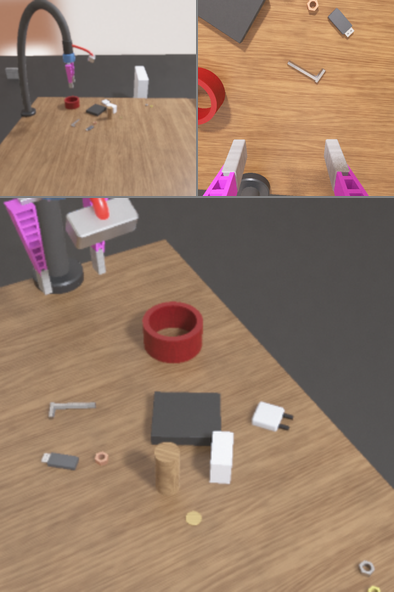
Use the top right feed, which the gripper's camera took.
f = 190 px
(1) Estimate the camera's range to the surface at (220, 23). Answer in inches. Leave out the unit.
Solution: 11.7
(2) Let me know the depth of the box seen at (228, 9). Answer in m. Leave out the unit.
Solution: 0.288
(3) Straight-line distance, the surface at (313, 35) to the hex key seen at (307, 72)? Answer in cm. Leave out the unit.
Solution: 6.5
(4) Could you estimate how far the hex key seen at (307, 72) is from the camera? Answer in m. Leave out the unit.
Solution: 0.347
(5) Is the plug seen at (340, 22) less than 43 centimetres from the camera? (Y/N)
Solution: Y
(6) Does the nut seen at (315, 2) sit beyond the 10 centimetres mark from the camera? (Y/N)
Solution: Y
